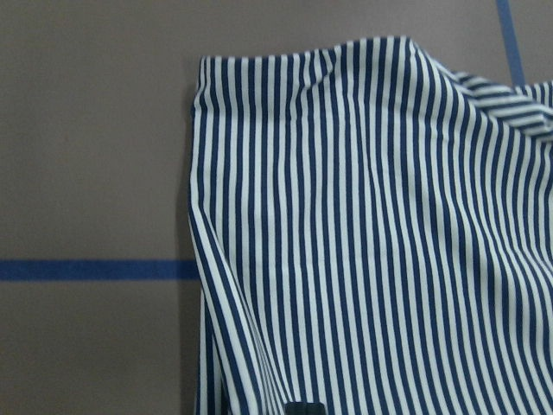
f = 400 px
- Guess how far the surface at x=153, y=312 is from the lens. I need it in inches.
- about 7.5 inches
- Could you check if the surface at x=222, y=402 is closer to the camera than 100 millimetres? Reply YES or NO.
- NO
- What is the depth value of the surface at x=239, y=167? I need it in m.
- about 0.210 metres
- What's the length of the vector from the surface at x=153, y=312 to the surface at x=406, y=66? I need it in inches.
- about 7.5 inches
